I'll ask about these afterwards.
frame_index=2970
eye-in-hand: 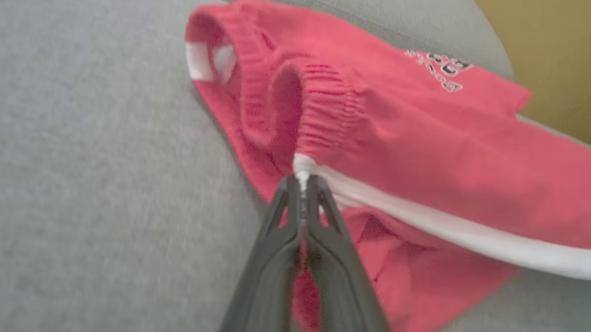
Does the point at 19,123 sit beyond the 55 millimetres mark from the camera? Yes
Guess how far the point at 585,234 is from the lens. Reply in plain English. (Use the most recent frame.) In camera coordinates, the point at 585,234 has a depth of 151 millimetres.
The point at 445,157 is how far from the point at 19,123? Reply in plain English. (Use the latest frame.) The point at 19,123 and the point at 445,157 are 169 millimetres apart.
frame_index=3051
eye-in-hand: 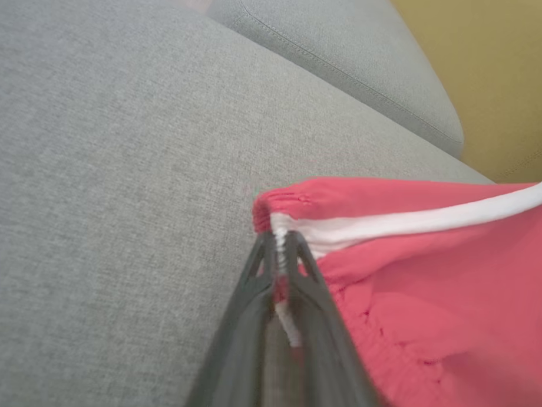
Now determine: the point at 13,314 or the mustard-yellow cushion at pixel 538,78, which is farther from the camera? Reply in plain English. Of the point at 13,314 and the mustard-yellow cushion at pixel 538,78, the more remote from the camera is the mustard-yellow cushion at pixel 538,78.
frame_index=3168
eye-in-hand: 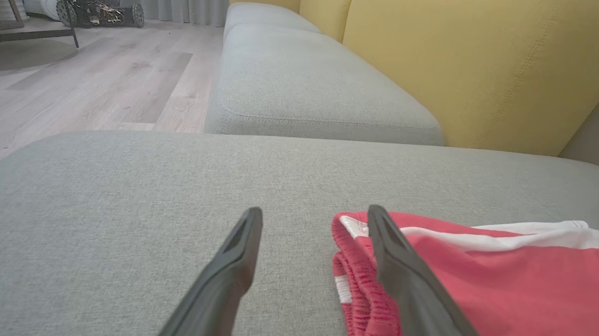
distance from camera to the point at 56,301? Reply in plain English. The z-distance from the camera to the point at 56,301 is 168 millimetres.
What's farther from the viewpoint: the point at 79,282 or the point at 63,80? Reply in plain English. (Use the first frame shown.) Of the two, the point at 79,282 and the point at 63,80, the farther is the point at 63,80.
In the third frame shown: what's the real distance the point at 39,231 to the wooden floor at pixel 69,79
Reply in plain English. The direct distance between the point at 39,231 and the wooden floor at pixel 69,79 works out to 1658 millimetres.
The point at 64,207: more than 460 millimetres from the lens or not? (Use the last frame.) No
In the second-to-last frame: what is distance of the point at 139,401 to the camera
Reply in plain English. Along the camera's viewing axis, the point at 139,401 is 92 millimetres out.
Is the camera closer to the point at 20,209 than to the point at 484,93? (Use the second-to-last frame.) Yes
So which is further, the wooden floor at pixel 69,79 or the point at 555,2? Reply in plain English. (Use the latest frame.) Looking at the wooden floor at pixel 69,79 and the point at 555,2, the one further back is the wooden floor at pixel 69,79.
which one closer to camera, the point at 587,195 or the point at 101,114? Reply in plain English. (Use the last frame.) Comparing the point at 587,195 and the point at 101,114, the smaller distance from the camera belongs to the point at 587,195.
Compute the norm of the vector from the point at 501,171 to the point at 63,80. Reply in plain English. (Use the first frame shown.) Going straight from the point at 501,171 to the point at 63,80 covers 198 millimetres.
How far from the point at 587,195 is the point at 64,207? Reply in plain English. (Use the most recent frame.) The 3D distance between the point at 64,207 and the point at 587,195 comes to 643 millimetres.
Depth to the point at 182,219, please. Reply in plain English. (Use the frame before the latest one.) Measured from the camera, the point at 182,219 is 134 millimetres away.
